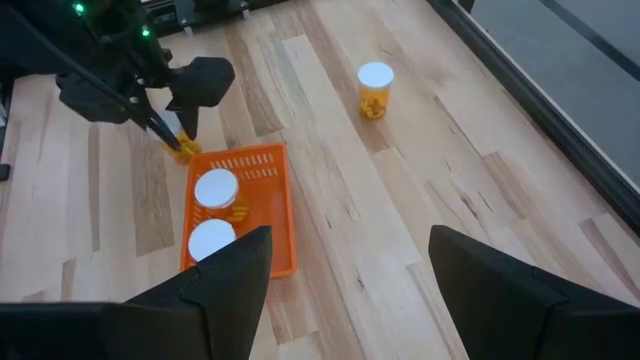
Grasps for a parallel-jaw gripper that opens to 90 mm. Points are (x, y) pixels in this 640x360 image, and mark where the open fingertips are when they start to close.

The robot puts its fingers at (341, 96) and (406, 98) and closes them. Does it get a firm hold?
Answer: Yes

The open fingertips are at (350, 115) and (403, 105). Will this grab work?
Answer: No

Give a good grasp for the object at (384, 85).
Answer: [[349, 90], [398, 93]]

